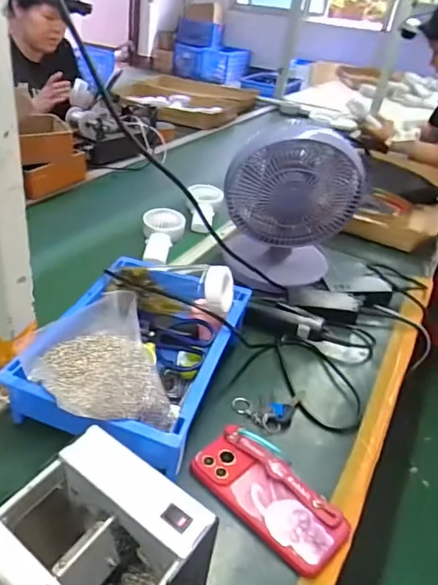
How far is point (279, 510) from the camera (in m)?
0.499
